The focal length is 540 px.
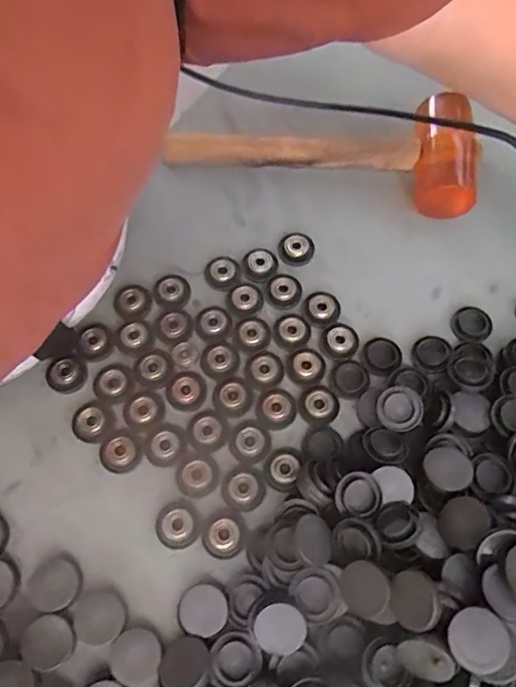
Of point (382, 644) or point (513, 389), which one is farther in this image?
point (513, 389)

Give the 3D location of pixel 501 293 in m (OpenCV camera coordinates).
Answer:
(0.214, -0.044, 0.470)

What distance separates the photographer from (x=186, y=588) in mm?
374

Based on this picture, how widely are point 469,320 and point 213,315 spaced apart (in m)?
0.217

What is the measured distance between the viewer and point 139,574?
0.378 metres

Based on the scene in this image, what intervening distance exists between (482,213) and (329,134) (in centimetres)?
16.1

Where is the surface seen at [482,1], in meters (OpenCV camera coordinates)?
(0.112, -0.172, 0.268)

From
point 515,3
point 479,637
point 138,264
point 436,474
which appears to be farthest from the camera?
point 138,264

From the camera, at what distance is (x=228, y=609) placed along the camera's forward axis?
362 mm

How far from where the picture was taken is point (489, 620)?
12.03 inches

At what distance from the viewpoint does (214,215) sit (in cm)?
50.6

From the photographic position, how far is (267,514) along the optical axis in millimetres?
397

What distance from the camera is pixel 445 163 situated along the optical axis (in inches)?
18.76

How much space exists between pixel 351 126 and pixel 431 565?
0.388m

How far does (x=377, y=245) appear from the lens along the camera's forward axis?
493 mm

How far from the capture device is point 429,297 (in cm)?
46.9

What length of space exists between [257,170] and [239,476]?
29.7 centimetres

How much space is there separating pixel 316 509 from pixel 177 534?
0.102 m

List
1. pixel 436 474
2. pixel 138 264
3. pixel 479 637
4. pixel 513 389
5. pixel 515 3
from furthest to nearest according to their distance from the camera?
pixel 138 264
pixel 513 389
pixel 436 474
pixel 479 637
pixel 515 3

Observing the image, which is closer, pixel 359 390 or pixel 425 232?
pixel 359 390

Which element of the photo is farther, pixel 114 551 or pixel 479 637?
pixel 114 551

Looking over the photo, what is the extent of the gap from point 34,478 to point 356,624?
25.9 centimetres

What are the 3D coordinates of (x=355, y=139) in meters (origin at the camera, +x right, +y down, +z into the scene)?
(0.092, -0.193, 0.505)
